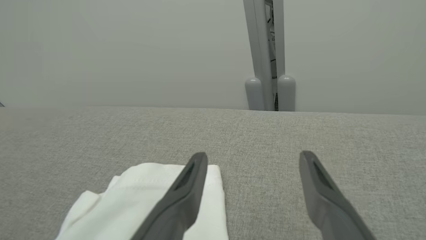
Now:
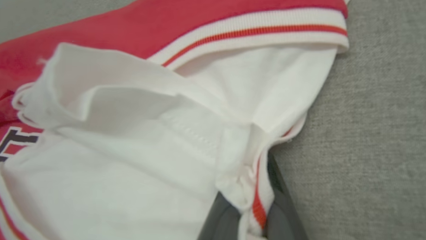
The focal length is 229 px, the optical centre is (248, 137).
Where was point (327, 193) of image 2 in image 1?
moved
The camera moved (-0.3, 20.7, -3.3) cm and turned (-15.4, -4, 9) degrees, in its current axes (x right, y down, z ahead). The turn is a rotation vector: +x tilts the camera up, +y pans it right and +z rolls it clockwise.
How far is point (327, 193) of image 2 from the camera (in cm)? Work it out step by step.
In image 1: it moved, so can't triangulate
Depth by eye ~ 8.1 cm
